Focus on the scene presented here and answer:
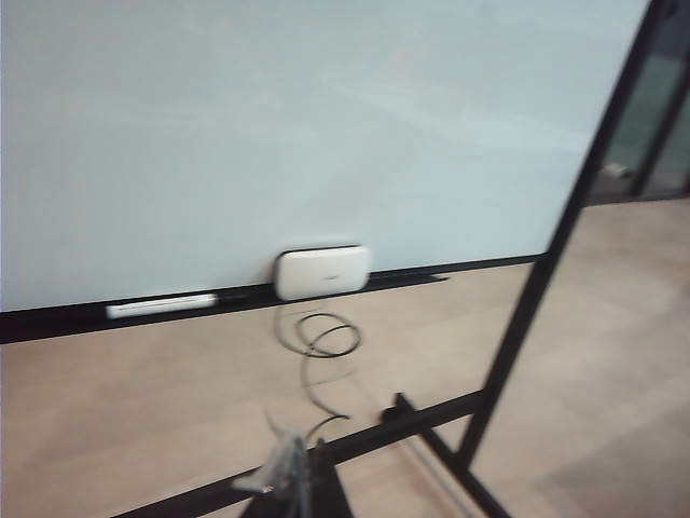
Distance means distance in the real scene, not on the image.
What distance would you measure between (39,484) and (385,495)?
2.493 feet

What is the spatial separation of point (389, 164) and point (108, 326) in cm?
37.0

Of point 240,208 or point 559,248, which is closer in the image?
point 240,208

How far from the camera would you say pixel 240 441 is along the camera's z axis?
4.059 feet

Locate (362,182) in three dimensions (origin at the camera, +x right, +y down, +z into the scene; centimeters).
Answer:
(1.1, -9.7, 61.1)

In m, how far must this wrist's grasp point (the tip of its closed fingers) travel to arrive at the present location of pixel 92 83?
0.424

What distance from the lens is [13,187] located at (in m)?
0.418

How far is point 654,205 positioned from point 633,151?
93.5 cm

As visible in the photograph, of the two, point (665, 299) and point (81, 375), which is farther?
point (665, 299)

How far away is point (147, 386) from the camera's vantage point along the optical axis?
134.3 centimetres

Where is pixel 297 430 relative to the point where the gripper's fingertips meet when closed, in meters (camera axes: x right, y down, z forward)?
(-0.143, 0.413, 1.210)

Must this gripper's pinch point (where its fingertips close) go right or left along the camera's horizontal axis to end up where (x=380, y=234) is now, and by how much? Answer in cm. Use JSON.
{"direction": "right", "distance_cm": 4.5}

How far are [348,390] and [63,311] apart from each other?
108.6 centimetres

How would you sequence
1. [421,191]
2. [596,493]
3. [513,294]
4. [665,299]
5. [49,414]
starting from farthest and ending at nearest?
[665,299] → [513,294] → [596,493] → [49,414] → [421,191]

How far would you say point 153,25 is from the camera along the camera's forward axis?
0.416 metres

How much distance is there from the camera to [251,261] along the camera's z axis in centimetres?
58.0

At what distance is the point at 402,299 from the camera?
2048mm

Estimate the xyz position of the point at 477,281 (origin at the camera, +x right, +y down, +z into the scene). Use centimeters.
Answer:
(59.1, 10.0, 235.6)

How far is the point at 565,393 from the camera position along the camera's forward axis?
1.673m

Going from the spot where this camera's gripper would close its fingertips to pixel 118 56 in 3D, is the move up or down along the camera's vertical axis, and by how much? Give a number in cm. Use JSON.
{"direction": "up", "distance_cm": 20.9}

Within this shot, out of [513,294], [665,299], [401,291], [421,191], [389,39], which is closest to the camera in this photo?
[389,39]

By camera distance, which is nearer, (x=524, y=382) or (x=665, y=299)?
(x=524, y=382)

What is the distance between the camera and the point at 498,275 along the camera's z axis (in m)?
2.458

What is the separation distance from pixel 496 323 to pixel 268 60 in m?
1.743

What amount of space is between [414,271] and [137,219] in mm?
401

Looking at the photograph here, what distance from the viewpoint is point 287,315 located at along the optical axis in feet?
5.829

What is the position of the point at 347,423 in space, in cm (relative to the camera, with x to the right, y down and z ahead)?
(-1.8, 45.1, 135.5)
